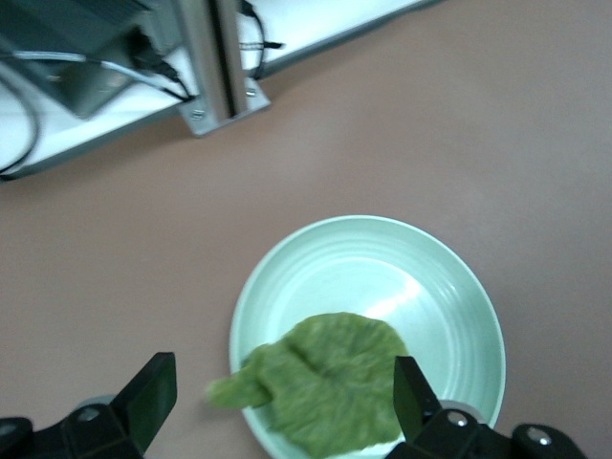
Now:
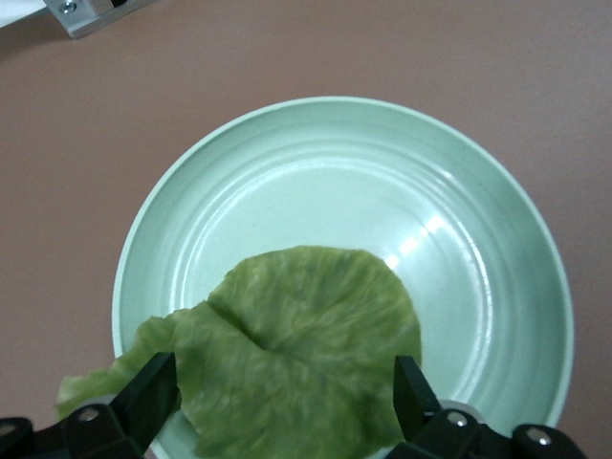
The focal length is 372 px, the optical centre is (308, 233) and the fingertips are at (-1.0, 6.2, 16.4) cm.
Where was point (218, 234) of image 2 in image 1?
[293, 296]
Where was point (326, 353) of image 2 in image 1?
[354, 382]
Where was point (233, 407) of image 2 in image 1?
[298, 406]
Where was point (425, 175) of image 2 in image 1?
[419, 267]
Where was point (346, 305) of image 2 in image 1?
[369, 354]
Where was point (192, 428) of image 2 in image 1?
[273, 415]
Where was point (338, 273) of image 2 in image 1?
[366, 333]
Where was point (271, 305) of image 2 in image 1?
[323, 347]
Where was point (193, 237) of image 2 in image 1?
[279, 297]
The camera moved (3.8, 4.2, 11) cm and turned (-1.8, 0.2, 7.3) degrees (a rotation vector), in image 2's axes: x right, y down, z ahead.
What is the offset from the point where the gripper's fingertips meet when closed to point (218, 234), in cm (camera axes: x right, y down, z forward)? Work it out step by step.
Match in image 1: (293, 296)
Lens distortion: small
Without the rotation = (293, 296) rotated by (1.8, -0.2, -7.3) degrees = (299, 286)
Shift in x = 299 − 218 = 81 px
Pixels from centre = 299 − 308 = -9 px
Depth = (focal length × move right − pixels from centre × move ahead) ÷ shift = (372 × 3.8 − (-9) × 11) ÷ 81 = (1413.6 − (-99)) ÷ 81 = 1512.6 ÷ 81 = 18.7 cm
Right of the camera = (x − centre x) × depth ÷ focal length = (218 − 308) × 18.7 ÷ 372 = -4.5 cm
Down from the camera = (y − centre y) × depth ÷ focal length = (234 − 233) × 18.7 ÷ 372 = 0.1 cm
Offset = (right, down, depth) − fingertips = (-4.5, 0.1, 18.7) − (-1.0, 6.2, 16.4) = (-3.5, -6.1, 2.3) cm
Between the fingers? no
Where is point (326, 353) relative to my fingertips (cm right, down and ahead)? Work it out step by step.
Match in image 1: (354, 382)
Lens distortion: small
Without the rotation = (354, 382) rotated by (1.8, -0.2, -7.3) degrees = (370, 362)
Shift in x = 370 − 326 = 44 px
Pixels from centre = 370 − 308 = 62 px
Depth = (focal length × move right − pixels from centre × move ahead) ÷ shift = (372 × 3.8 − 62 × 11) ÷ 44 = (1413.6 − 682) ÷ 44 = 731.6 ÷ 44 = 16.6 cm
Right of the camera = (x − centre x) × depth ÷ focal length = (326 − 308) × 16.6 ÷ 372 = 0.8 cm
Down from the camera = (y − centre y) × depth ÷ focal length = (353 − 233) × 16.6 ÷ 372 = 5.4 cm
Offset = (right, down, depth) − fingertips = (0.8, 5.4, 16.6) − (-1.0, 6.2, 16.4) = (1.8, -0.8, 0.2) cm
Between the fingers? yes
